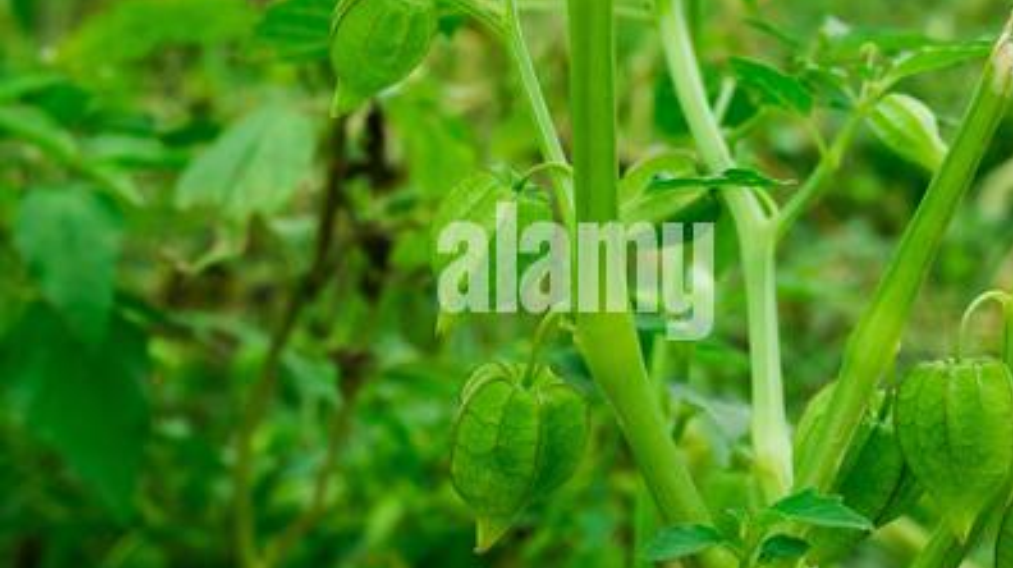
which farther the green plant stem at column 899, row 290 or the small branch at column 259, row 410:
small branch
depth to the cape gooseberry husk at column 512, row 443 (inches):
15.0
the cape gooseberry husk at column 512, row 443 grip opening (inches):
0.8
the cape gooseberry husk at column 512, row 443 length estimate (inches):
1.2
